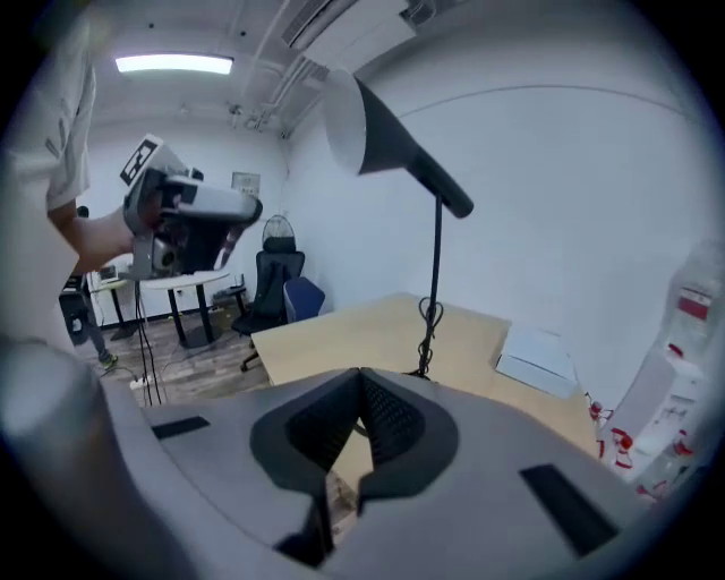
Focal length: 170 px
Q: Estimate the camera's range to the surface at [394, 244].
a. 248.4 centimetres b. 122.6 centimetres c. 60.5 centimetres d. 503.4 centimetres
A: b
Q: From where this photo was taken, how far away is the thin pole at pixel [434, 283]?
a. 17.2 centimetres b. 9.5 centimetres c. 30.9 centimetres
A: c
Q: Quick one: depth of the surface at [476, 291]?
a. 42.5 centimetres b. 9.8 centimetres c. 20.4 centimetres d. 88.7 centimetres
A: d
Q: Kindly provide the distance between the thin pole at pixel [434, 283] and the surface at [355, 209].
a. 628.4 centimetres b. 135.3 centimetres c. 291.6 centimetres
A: b
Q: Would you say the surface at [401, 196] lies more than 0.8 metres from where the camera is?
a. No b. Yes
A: b
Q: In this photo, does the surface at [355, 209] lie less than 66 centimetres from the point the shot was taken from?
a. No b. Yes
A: a
